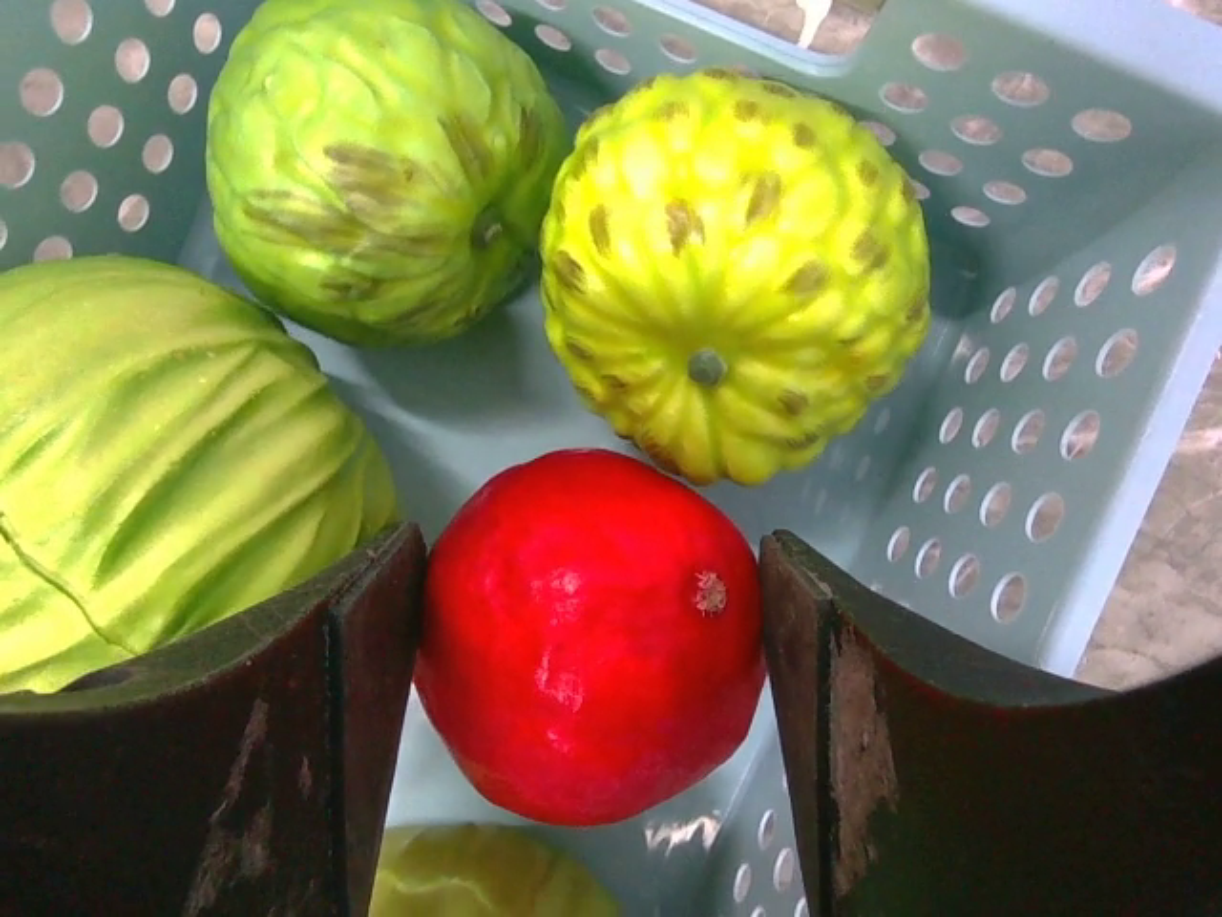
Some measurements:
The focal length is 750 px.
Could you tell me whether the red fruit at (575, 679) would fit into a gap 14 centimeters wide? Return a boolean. True
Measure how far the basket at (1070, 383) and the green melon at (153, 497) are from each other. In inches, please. ~6.0 inches
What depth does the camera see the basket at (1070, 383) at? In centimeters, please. ~13.2 centimeters
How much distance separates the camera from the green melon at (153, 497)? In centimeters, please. ~11.1 centimeters
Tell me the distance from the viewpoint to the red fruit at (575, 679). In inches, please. ~4.6 inches
